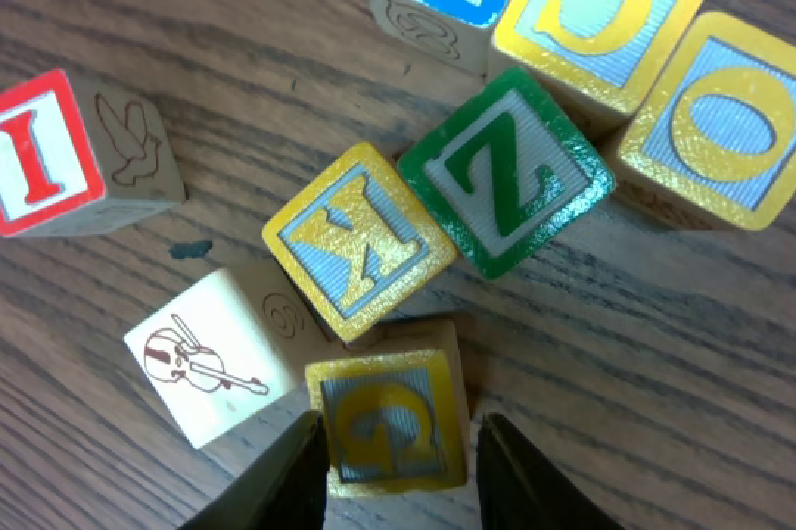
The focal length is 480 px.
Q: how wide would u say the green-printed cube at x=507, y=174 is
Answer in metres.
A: 0.030
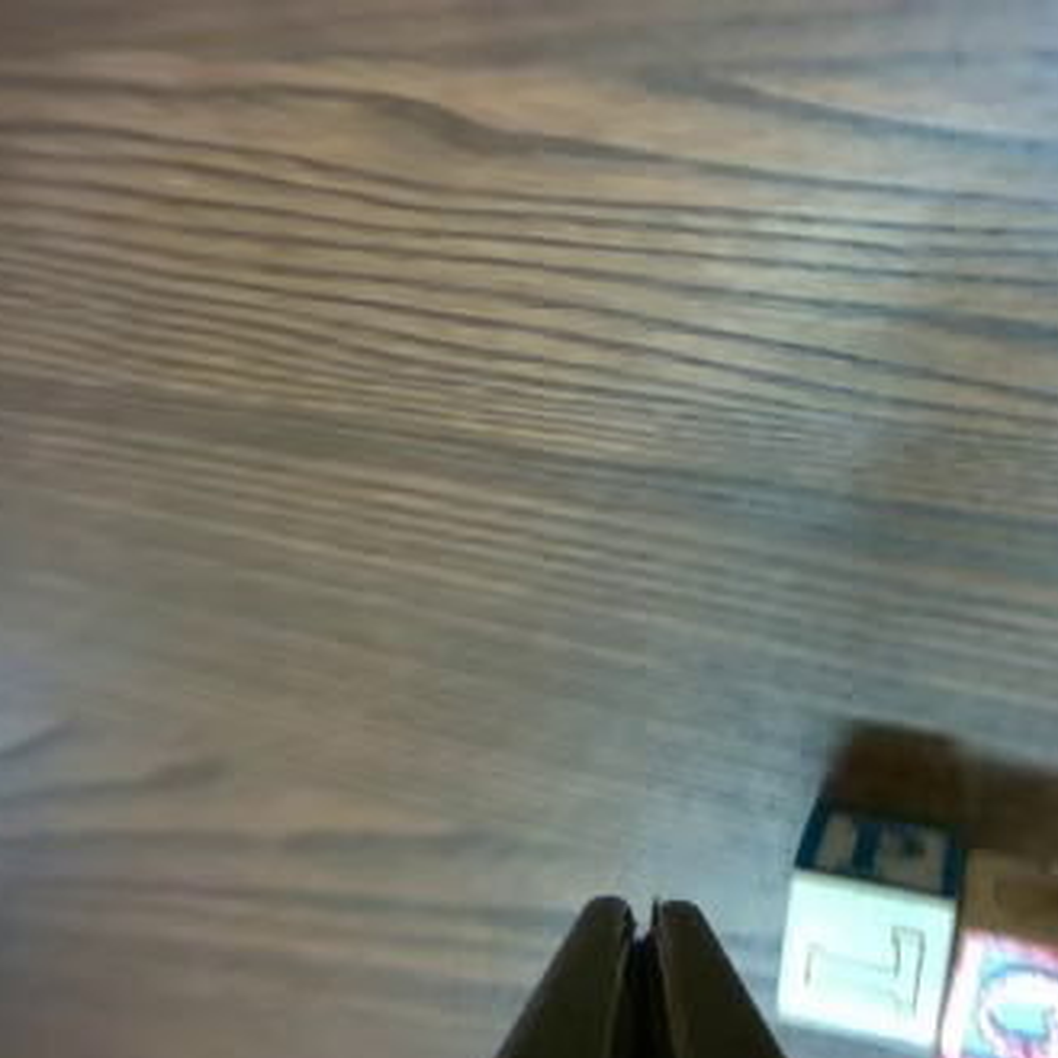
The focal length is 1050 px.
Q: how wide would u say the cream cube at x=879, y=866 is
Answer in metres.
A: 0.029
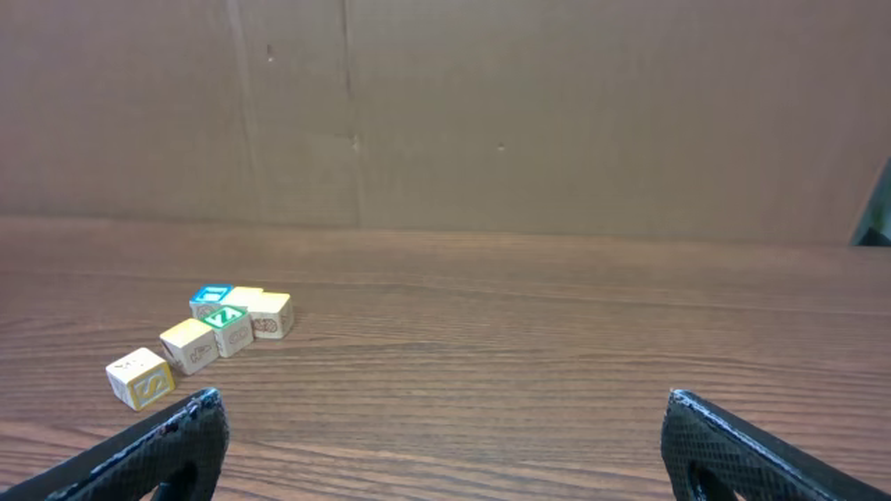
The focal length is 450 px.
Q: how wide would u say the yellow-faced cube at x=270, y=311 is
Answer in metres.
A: 0.036
